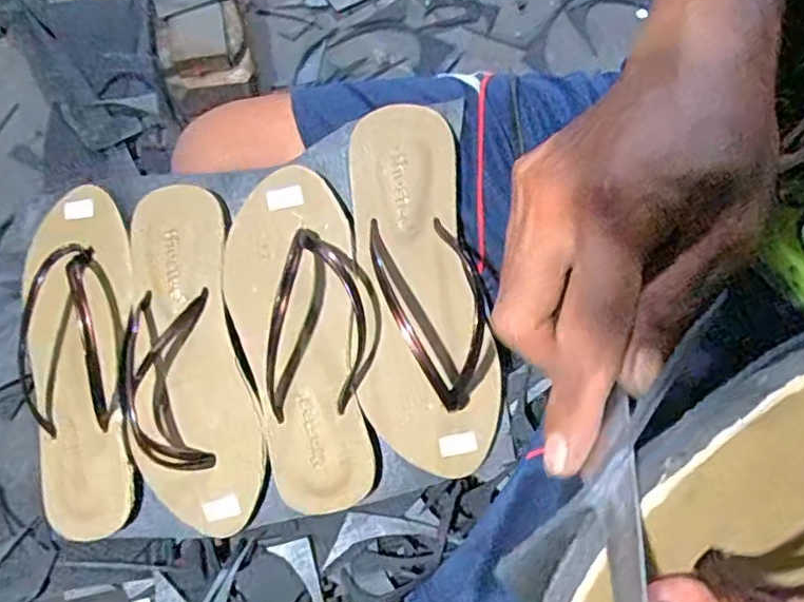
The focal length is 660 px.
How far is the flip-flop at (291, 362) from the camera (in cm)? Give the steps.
Opposite edges: (266, 175), (348, 510)
Physical size: about 23.9 cm
Size in pixels = sqrt((348 - 266)^2 + (510 - 175)^2) = 345 px
Depth = focal length * physical size / size in pixels = 660 * 23.9 / 345 = 45.7 cm
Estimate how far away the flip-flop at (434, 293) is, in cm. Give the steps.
Opposite edges: (418, 107), (434, 475)
Physical size: about 25.2 cm
Size in pixels = sqrt((434 - 418)^2 + (475 - 107)^2) = 368 px
Depth = focal length * physical size / size in pixels = 660 * 25.2 / 368 = 45.2 cm
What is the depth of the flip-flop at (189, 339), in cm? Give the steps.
Opposite edges: (153, 191), (214, 539)
Physical size: about 25.3 cm
Size in pixels = sqrt((214 - 153)^2 + (539 - 191)^2) = 353 px
Depth = focal length * physical size / size in pixels = 660 * 25.3 / 353 = 47.3 cm
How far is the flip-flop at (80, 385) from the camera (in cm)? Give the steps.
Opposite edges: (74, 188), (83, 543)
Physical size: about 25.8 cm
Size in pixels = sqrt((83 - 74)^2 + (543 - 188)^2) = 355 px
Depth = focal length * physical size / size in pixels = 660 * 25.8 / 355 = 48.0 cm
